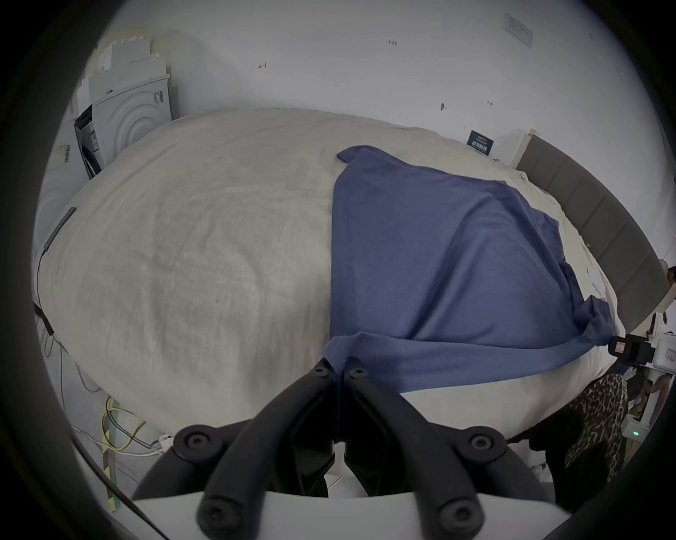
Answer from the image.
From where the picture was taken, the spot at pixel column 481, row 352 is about 15 centimeters away.
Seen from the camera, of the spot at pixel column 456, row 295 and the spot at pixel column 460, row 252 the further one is the spot at pixel column 460, row 252.
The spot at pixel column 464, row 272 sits 22 centimeters from the camera.
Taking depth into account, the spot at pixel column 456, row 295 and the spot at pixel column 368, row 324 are 11 centimeters apart.
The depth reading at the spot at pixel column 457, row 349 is 15 centimeters.
